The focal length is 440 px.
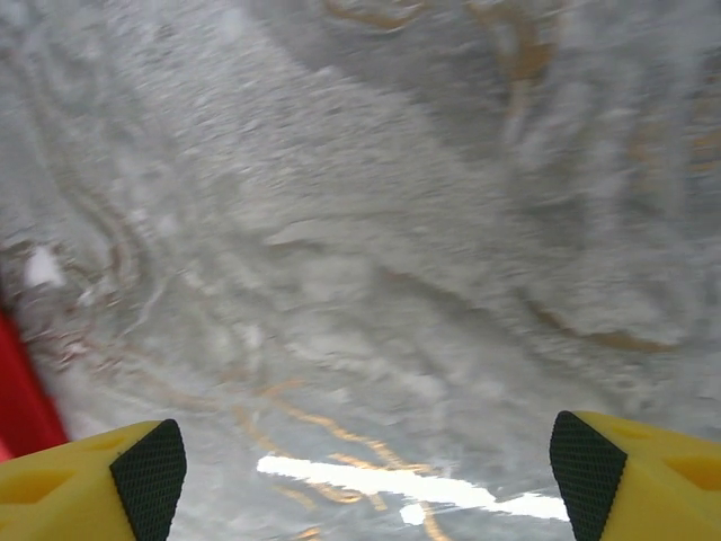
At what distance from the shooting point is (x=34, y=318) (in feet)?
0.61

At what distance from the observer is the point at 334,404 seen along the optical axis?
0.14m

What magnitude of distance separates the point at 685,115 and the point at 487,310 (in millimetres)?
68

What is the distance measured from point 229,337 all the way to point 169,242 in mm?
42

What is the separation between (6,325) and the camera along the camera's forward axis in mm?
192

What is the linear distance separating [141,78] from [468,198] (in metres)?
0.13

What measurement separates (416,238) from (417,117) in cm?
3.5

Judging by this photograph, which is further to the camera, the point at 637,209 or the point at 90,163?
the point at 90,163

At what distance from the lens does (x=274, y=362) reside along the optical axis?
0.15 metres

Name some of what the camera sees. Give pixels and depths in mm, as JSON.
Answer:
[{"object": "plane", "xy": [23, 395], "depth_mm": 180}]

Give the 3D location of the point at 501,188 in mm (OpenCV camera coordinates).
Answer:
(39, -23, 122)

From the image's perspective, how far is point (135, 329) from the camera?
0.17 metres

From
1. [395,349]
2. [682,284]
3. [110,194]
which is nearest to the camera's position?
[682,284]

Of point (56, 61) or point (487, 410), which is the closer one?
point (487, 410)

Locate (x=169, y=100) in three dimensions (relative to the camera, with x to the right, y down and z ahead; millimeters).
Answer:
(-69, -61, 157)

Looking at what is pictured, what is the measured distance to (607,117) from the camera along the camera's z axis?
0.368 feet

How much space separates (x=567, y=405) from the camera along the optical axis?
0.12 metres

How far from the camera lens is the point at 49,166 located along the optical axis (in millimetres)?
179
